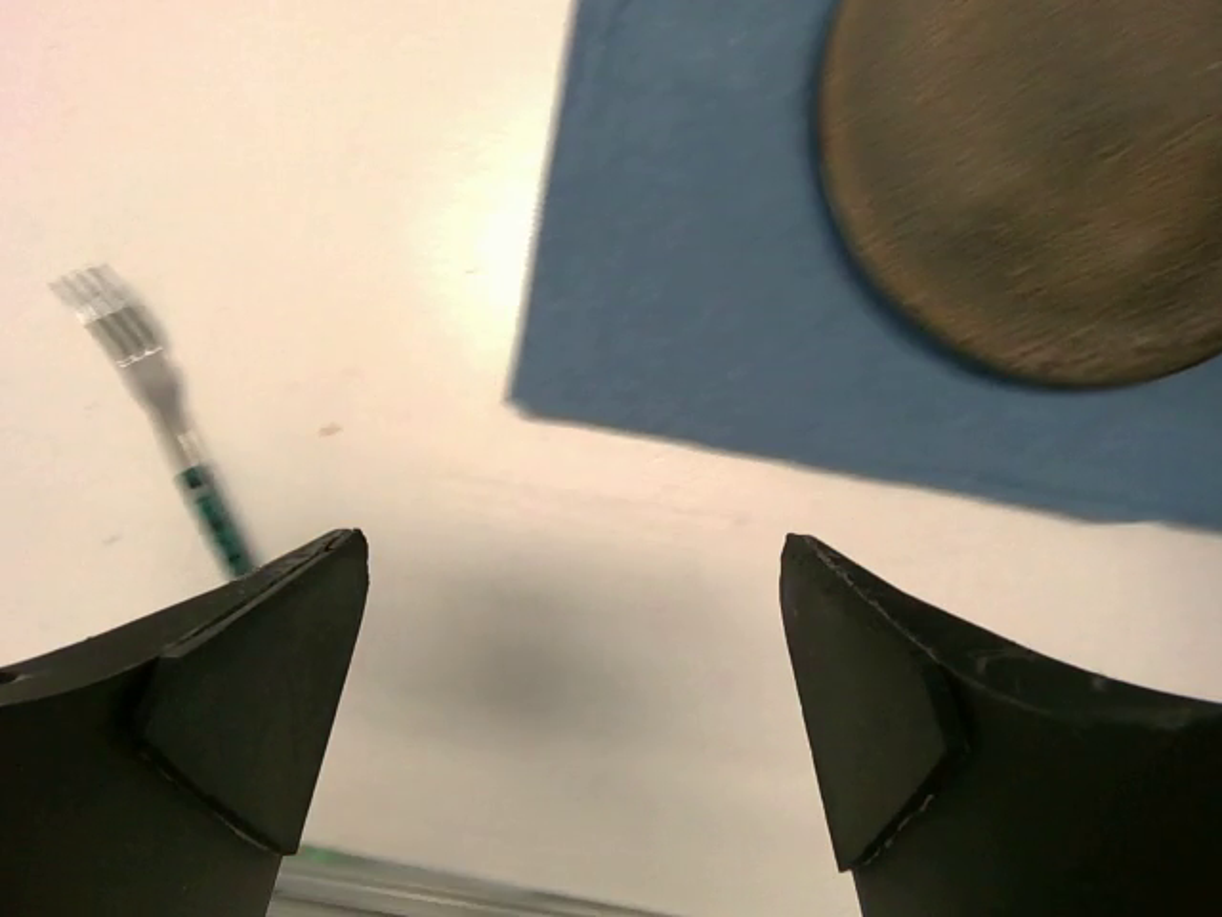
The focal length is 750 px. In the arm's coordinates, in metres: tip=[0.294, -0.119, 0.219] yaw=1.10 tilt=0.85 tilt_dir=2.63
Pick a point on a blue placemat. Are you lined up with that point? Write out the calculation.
Blue placemat: at (701, 314)
Going straight down, the gripper lands at: (569, 484)
Gap right in the image ≈ 0.062 m
Gap up in the image ≈ 0.079 m
Image right, in the arm's axes = (cos(yaw), sin(yaw)) = (cos(1.10), sin(1.10)) = (0.454, 0.891)
Image up, in the arm's axes = (-sin(yaw), cos(yaw)) = (-0.891, 0.454)
Move = gap right × image right + gap up × image up = 0.062 × (0.454, 0.891) + 0.079 × (-0.891, 0.454) = (-0.042, 0.091) m
Goal = tip + move = (0.294, -0.119) + (-0.042, 0.091) = (0.252, -0.028) m
Length of the move = √((-0.042)² + 0.091²) = 0.100 m
Lined up (within 0.02 m)? 0.100 ≥ 0.02, so no
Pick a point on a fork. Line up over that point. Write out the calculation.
Fork: at (100, 297)
Going straight down, the gripper lands at: (569, 484)
Gap right in the image ≈ -0.223 m
Gap up in the image ≈ 0.090 m
Image right, in the arm's axes = (cos(yaw), sin(yaw)) = (cos(1.10), sin(1.10)) = (0.454, 0.891)
Image up, in the arm's axes = (-sin(yaw), cos(yaw)) = (-0.891, 0.454)
Move = gap right × image right + gap up × image up = -0.223 × (0.454, 0.891) + 0.090 × (-0.891, 0.454) = (-0.181, -0.158) m
Goal = tip + move = (0.294, -0.119) + (-0.181, -0.158) = (0.113, -0.277) m
Length of the move = √((-0.181)² + (-0.158)²) = 0.240 m
Lined up already (within 0.02 m)? 0.240 ≥ 0.02, so no
